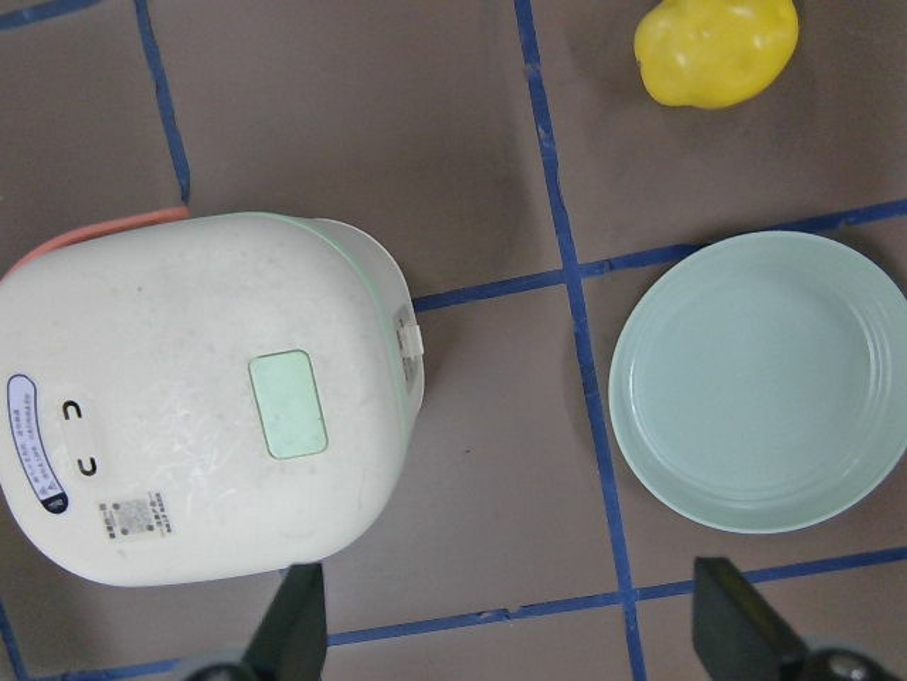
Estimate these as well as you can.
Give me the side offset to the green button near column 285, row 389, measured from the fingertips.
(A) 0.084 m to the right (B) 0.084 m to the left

(B)

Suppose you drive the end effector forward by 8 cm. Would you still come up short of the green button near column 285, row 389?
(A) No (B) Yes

(B)

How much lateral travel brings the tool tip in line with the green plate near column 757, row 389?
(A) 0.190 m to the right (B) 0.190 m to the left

(A)

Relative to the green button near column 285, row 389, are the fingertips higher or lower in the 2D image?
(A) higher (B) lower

(B)

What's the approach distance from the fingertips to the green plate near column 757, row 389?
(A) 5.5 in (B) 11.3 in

(B)

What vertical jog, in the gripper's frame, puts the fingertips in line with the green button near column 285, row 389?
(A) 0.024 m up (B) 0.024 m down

(A)

